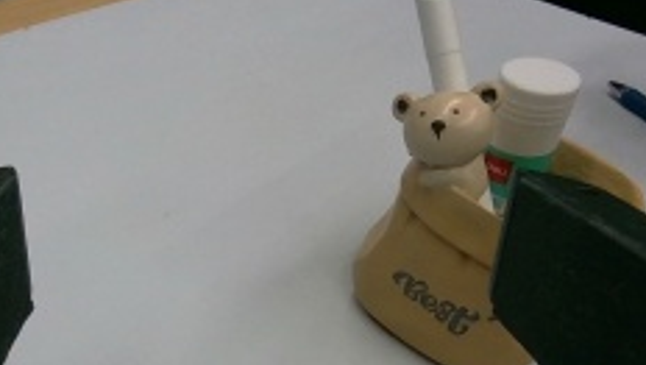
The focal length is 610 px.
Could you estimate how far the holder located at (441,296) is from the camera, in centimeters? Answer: 23
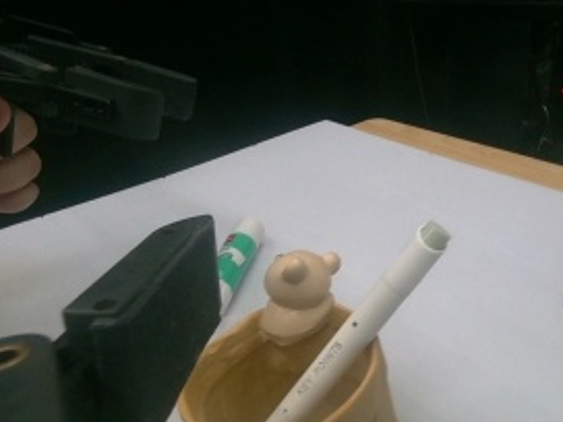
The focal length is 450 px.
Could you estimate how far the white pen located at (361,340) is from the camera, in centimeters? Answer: 17
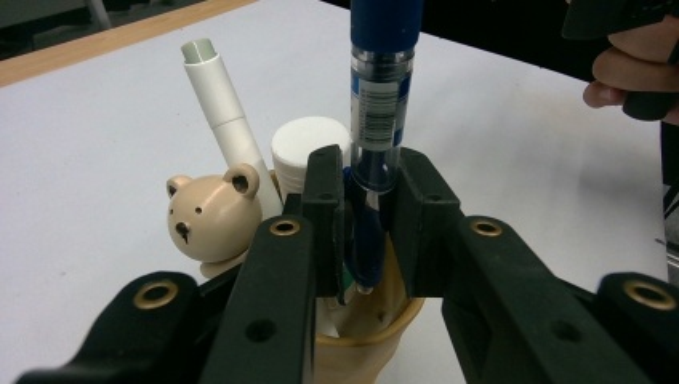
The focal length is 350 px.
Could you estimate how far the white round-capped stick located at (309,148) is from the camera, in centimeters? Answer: 11
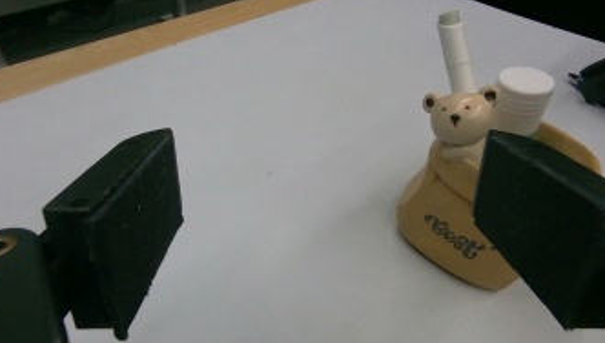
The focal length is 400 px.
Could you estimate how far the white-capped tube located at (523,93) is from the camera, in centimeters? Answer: 19
